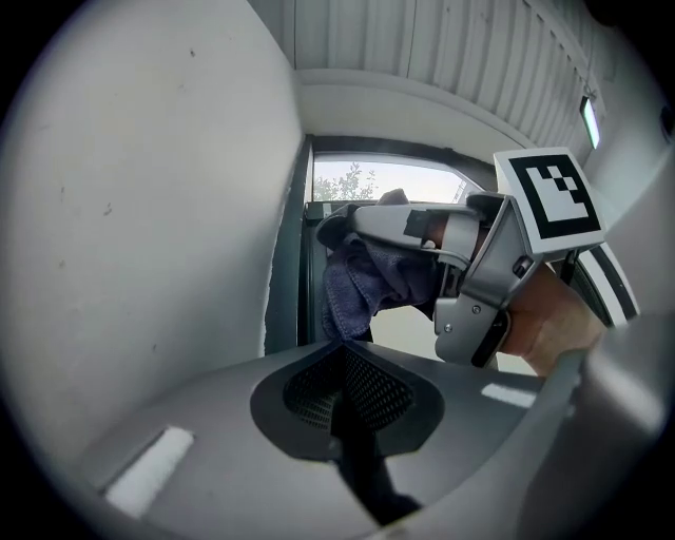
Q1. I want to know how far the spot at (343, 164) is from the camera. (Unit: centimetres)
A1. 80.1 cm

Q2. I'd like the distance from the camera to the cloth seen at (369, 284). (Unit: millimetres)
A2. 130 mm

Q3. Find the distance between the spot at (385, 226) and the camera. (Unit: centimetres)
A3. 11.6 cm

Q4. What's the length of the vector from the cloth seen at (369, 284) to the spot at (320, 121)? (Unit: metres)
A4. 0.994 m

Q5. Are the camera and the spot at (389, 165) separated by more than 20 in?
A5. yep

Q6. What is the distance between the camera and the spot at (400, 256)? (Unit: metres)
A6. 0.111 m

